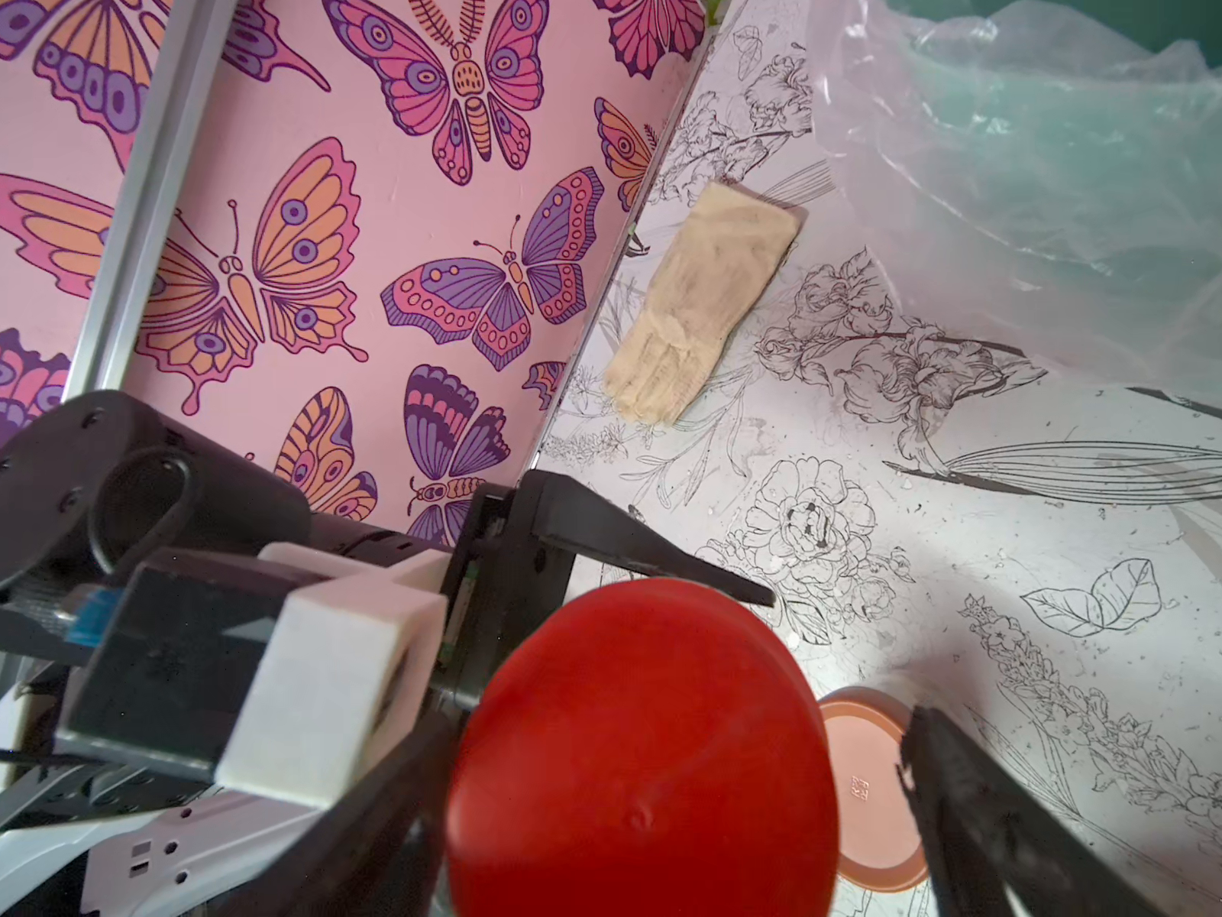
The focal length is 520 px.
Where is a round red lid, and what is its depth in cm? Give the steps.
Position in the image: (644, 788)
Endpoints: (460, 748), (826, 748)
Size in pixels = 826 - 460 = 366 px
Real size ≈ 6.1 cm
Distance from the camera = focal length × real size / size in pixels = 520 × 6.1 / 366 = 8.7 cm
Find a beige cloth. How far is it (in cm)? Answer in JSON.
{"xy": [730, 243], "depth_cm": 51.2}
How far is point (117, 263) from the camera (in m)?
0.397
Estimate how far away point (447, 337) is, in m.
0.610
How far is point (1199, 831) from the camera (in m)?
0.260
